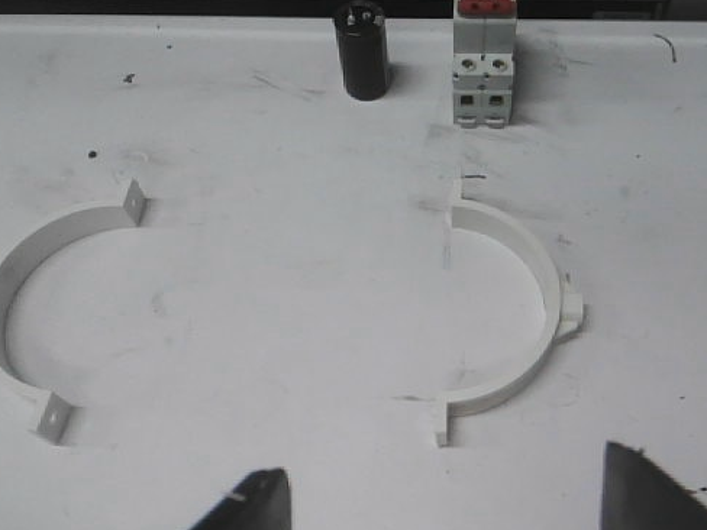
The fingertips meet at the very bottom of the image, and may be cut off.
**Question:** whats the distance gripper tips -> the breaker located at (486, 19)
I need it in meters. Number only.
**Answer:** 0.343

